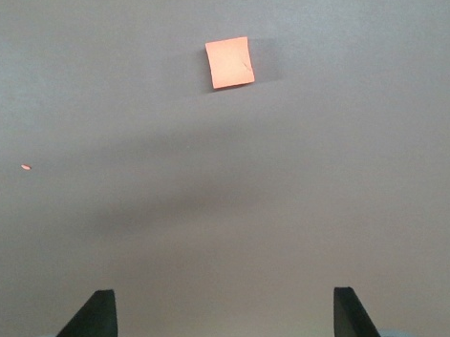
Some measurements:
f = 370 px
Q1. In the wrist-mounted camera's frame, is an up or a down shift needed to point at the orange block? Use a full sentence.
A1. To line up on the orange block, the camera view shows the gripper should go up.

